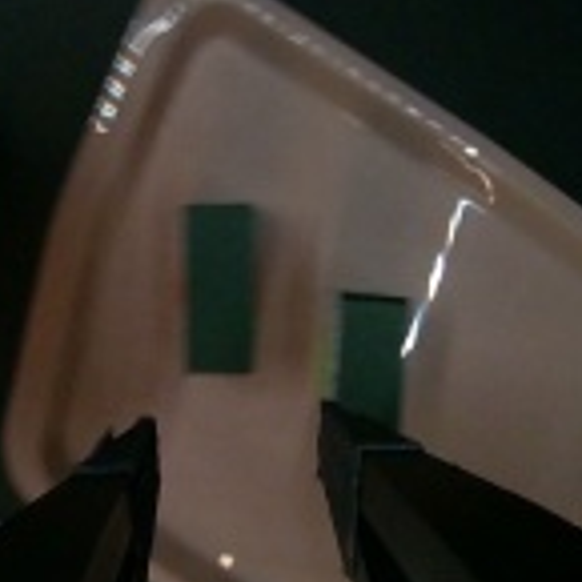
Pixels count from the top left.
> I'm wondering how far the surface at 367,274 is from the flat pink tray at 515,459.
They're about 7.0 cm apart.
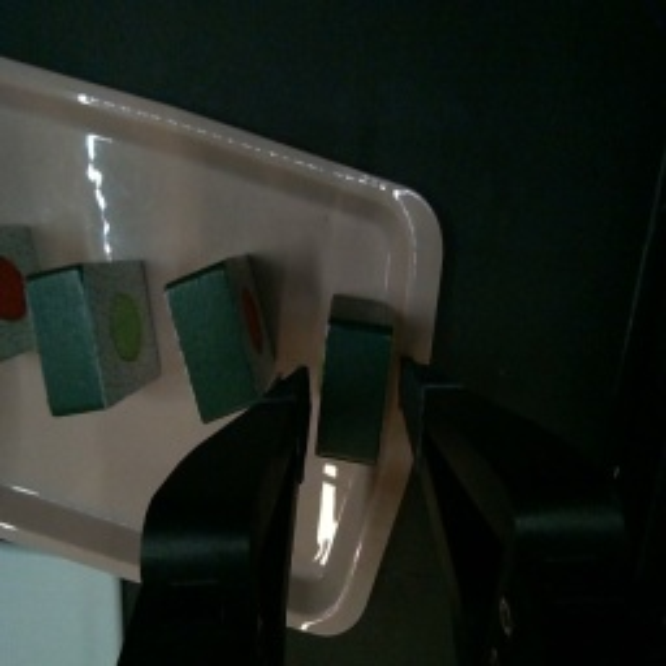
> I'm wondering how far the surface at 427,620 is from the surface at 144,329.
They're about 15.5 cm apart.
